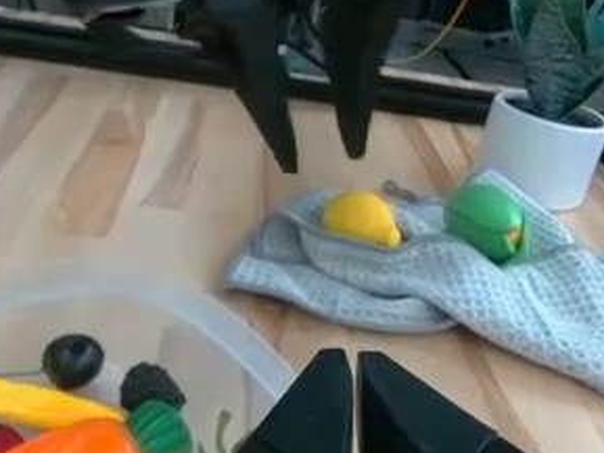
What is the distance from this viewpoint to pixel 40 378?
30.0 cm

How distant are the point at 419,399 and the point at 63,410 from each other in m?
0.205

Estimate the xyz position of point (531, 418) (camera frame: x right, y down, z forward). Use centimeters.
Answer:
(11.5, 9.6, 33.5)

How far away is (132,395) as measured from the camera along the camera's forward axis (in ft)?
0.870

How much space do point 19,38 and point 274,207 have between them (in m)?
0.374

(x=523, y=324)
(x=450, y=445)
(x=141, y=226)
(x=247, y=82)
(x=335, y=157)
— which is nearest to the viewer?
(x=450, y=445)

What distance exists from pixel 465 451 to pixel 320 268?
0.339 meters

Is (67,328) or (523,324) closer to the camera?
(67,328)

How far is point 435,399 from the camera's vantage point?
84 mm

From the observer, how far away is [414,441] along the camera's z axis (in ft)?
0.238

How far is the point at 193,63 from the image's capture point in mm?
713

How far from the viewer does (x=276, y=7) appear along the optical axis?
11.75 inches

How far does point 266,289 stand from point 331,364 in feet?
0.944

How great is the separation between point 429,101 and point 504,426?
0.488 meters

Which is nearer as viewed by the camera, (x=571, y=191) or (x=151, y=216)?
(x=151, y=216)

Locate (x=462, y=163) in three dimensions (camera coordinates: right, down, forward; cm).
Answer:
(14.9, -5.8, 63.7)

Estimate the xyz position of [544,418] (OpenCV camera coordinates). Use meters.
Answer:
(0.122, 0.097, 0.337)

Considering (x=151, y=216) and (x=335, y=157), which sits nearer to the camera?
(x=151, y=216)

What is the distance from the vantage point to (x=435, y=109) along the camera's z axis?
753mm

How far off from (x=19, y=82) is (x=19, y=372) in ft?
1.323

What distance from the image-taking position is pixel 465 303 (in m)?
0.383

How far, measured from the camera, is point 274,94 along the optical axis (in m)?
0.301

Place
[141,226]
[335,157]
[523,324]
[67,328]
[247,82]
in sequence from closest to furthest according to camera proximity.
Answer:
[247,82]
[67,328]
[523,324]
[141,226]
[335,157]
